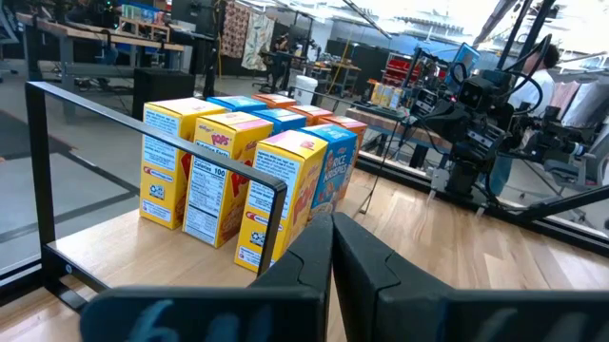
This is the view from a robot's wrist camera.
the spot at pixel (x=94, y=76) depth estimate	311.1 cm.
estimated depth of the spot at pixel (x=335, y=219)	9.7 cm.
range the spot at pixel (x=52, y=295) to the spot at pixel (x=213, y=195)	15.5 cm.
camera depth of the spot at pixel (x=442, y=37)	417.9 cm.
spatial distance the spot at pixel (x=72, y=222) to the spot at pixel (x=94, y=76)	208.3 cm.
nearer to lens (the spot at pixel (x=72, y=222) / the spot at pixel (x=213, y=195))	The spot at pixel (x=213, y=195).
